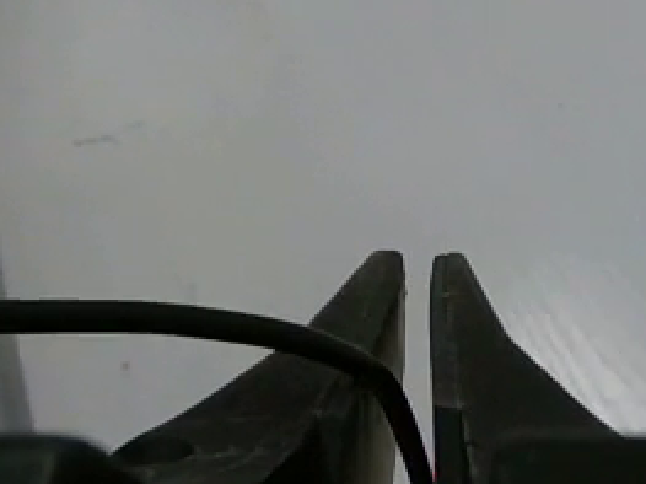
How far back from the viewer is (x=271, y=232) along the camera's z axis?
432mm

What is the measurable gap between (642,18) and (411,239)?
0.470ft

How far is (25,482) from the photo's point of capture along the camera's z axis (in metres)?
0.04

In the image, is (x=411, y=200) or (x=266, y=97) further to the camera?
(x=266, y=97)

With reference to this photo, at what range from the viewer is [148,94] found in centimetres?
51.6

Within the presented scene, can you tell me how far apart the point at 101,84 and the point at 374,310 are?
44.1 cm

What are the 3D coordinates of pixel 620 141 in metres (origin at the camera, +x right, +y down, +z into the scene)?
(0.121, -0.041, 0.381)

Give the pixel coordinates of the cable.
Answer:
(15, 323)

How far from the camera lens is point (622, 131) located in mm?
382

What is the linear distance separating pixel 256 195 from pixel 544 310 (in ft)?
0.50

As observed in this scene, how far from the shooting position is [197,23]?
1.744ft

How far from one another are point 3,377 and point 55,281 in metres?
0.05

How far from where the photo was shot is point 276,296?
0.41 meters

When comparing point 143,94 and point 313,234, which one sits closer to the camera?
point 313,234

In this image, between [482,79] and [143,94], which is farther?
[143,94]

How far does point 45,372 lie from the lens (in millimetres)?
443

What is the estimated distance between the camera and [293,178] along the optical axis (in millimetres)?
443

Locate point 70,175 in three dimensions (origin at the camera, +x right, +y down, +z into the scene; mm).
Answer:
(-126, -35, 507)
